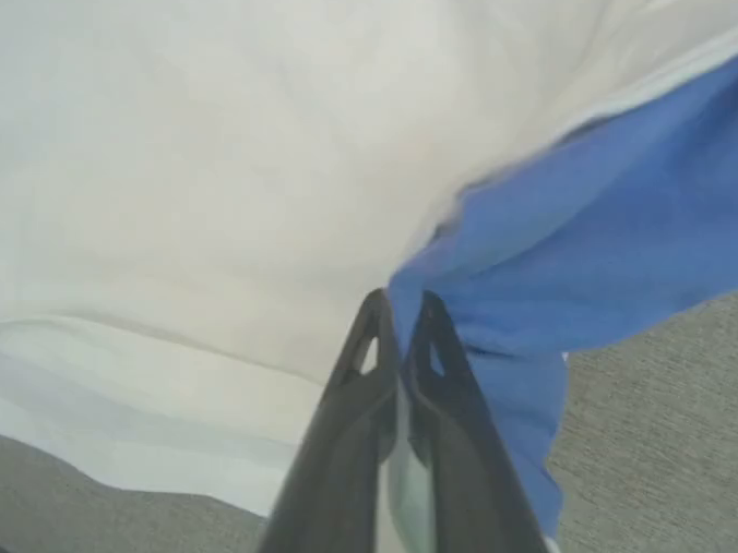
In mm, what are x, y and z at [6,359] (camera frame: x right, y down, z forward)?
(-134, 31, 201)

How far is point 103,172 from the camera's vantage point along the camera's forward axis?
0.19 meters

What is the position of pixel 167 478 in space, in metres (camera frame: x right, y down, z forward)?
(-0.071, 0.071, 0.194)

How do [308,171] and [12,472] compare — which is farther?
[12,472]

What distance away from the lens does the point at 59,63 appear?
188 mm

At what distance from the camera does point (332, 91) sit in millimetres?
176

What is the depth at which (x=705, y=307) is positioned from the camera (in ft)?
0.52

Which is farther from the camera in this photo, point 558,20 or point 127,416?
point 127,416

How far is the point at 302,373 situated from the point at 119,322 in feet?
0.23

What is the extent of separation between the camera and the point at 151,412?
0.627 ft

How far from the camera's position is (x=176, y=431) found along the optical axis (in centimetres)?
19.1

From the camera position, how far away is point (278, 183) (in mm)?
182

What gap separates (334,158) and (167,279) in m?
0.07

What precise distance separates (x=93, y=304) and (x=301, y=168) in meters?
0.09

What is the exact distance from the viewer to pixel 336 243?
0.589ft

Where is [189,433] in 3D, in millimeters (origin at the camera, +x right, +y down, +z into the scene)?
(-62, 55, 190)

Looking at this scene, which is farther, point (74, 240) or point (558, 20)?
point (74, 240)

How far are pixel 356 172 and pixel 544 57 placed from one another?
2.71 inches

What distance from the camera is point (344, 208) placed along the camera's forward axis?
0.586ft

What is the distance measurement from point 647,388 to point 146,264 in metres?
0.17

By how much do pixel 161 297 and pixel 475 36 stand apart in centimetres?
13.8
